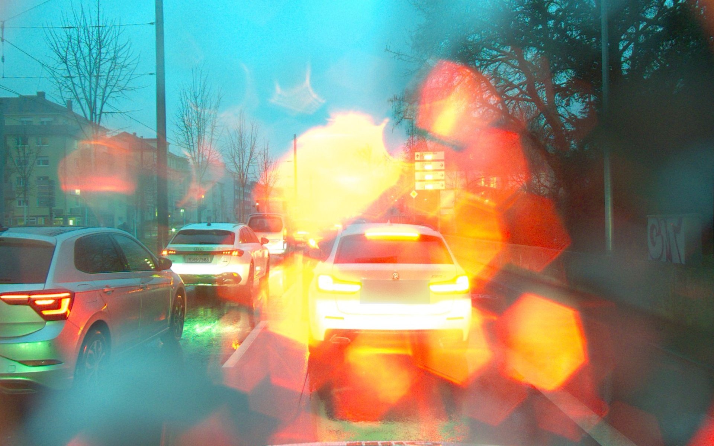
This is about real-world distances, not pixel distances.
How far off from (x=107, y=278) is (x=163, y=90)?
1478cm

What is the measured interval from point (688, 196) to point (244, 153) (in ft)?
84.7

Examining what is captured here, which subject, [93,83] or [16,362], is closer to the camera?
[16,362]

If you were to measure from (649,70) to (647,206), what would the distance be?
2860 mm

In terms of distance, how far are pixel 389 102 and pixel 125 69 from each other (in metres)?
17.7

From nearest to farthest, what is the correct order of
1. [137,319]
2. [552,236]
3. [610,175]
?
[137,319] → [610,175] → [552,236]

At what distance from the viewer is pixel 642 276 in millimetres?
9689

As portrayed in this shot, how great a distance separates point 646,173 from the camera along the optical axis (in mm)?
13924

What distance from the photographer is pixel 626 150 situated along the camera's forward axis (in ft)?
43.4

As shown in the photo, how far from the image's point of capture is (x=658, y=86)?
1095 cm

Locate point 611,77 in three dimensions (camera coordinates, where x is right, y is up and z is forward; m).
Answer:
(5.10, 2.76, 12.28)

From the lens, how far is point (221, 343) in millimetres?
11745

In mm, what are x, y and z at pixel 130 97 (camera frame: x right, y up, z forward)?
(-5576, 2781, 14404)

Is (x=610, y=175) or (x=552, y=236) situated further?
(x=552, y=236)

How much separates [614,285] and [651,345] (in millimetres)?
3334

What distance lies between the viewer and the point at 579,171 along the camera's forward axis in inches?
608

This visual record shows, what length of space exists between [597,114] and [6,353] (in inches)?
563

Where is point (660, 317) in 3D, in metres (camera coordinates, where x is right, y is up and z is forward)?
(4.50, -1.42, 9.07)

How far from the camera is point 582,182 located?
16.0 m

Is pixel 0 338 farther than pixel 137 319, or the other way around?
pixel 137 319

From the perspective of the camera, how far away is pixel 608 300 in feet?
35.9

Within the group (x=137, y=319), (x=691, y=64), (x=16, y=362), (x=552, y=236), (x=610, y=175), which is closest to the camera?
(x=16, y=362)

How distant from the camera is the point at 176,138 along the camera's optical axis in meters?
24.0
